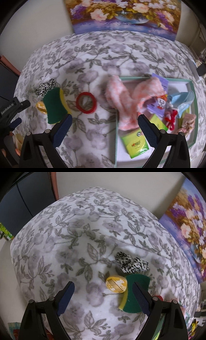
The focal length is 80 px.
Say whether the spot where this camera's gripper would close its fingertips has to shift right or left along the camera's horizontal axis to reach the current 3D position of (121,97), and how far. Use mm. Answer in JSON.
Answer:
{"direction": "right", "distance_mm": 32}

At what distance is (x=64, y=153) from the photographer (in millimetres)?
160

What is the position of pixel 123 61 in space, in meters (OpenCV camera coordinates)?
(0.059, -0.094, 0.237)

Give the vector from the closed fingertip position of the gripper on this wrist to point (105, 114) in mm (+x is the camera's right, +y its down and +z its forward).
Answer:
(2, 21, 62)

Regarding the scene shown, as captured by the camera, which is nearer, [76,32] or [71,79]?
[71,79]

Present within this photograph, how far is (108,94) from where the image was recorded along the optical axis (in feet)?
0.543

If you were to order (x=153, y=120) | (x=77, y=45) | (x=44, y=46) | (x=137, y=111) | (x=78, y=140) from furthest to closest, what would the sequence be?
1. (x=44, y=46)
2. (x=77, y=45)
3. (x=78, y=140)
4. (x=153, y=120)
5. (x=137, y=111)

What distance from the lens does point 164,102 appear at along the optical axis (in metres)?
0.147

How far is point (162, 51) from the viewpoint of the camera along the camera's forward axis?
0.237 m

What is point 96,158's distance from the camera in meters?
0.150

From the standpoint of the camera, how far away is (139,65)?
22.6 centimetres

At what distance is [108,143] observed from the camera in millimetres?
164

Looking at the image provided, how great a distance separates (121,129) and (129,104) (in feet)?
0.211

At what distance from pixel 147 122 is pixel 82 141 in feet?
0.560

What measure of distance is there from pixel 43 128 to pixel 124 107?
27.6cm

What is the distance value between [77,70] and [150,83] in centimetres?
22.4

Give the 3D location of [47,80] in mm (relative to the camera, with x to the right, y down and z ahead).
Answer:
(-216, -40, 243)

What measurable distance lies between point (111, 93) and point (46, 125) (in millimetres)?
237

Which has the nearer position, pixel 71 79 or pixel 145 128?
pixel 145 128

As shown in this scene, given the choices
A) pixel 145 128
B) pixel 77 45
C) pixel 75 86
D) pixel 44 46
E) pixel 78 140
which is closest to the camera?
pixel 145 128

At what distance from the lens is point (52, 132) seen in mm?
60

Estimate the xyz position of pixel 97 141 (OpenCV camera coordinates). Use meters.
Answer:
(-0.017, 0.126, 0.169)

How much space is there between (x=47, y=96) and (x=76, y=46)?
0.247 meters

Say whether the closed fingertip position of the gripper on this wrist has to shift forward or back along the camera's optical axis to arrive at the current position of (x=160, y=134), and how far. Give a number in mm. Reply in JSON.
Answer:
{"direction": "back", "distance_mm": 73}

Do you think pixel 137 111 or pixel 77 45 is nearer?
pixel 137 111

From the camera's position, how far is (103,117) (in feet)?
0.620

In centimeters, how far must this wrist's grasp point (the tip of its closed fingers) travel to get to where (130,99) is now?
5.0
